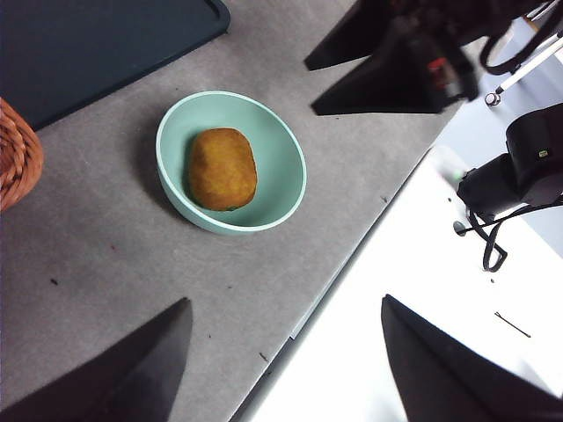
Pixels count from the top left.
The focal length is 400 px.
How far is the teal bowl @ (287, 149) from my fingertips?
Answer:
Approx. 9.4 inches.
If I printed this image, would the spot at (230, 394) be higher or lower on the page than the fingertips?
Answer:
Lower.
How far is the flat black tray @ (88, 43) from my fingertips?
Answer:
Approx. 13.0 inches.
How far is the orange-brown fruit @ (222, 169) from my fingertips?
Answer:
Approx. 8.0 inches.
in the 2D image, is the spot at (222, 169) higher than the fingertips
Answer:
Yes.
